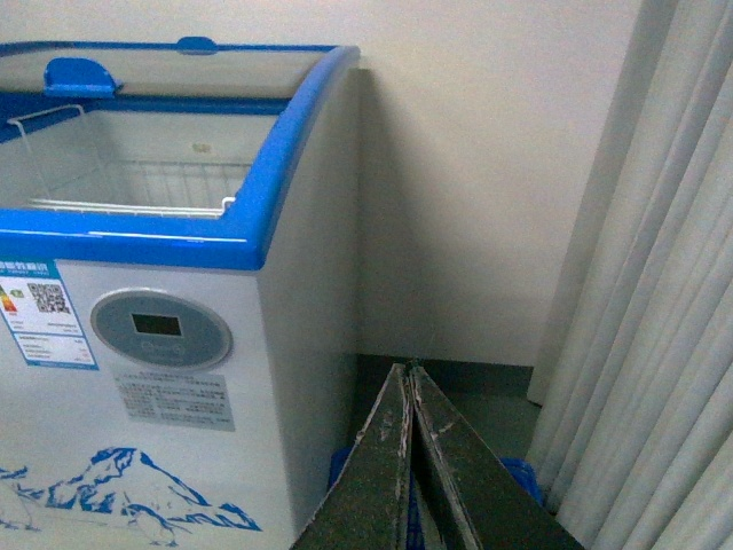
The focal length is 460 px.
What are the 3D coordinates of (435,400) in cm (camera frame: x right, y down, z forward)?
(1.3, 2.2, 8.5)

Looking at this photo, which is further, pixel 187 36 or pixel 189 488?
pixel 187 36

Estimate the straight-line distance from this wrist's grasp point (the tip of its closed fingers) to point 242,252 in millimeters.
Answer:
245

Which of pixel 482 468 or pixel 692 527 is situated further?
pixel 692 527

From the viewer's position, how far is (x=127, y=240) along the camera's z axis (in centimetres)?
32.7

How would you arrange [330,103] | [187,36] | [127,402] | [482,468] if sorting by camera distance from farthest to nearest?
[187,36] → [330,103] → [127,402] → [482,468]

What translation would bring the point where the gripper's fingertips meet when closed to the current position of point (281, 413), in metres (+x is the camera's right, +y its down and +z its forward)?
(-0.086, 0.098, 0.316)

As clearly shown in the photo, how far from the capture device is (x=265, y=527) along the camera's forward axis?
516 millimetres

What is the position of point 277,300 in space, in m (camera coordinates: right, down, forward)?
(-0.075, 0.017, 0.384)

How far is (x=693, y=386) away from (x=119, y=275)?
1.900ft

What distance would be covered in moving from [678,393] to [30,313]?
677 millimetres

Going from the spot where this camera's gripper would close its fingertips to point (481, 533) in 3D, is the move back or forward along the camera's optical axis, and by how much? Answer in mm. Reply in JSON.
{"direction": "back", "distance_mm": 42}

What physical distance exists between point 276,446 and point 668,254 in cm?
53.1

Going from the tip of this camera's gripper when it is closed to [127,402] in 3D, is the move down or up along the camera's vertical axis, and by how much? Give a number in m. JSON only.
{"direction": "down", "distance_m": 0.093}

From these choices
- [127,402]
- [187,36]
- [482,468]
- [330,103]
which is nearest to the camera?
[482,468]

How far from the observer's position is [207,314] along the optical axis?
1.165ft

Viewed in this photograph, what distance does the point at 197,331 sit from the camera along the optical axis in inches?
14.45

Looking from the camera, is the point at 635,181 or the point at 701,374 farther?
the point at 635,181

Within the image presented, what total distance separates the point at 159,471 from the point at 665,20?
0.902 metres

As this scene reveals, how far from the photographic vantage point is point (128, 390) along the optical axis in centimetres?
41.8

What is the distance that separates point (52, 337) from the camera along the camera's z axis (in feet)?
1.283

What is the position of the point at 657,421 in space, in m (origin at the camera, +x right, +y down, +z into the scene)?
(0.375, 0.181, 0.582)

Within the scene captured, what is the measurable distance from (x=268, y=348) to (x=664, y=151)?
550mm

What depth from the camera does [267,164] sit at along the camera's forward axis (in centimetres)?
39.7

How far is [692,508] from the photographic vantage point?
0.504m

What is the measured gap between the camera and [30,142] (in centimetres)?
72.7

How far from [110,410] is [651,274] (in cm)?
66.6
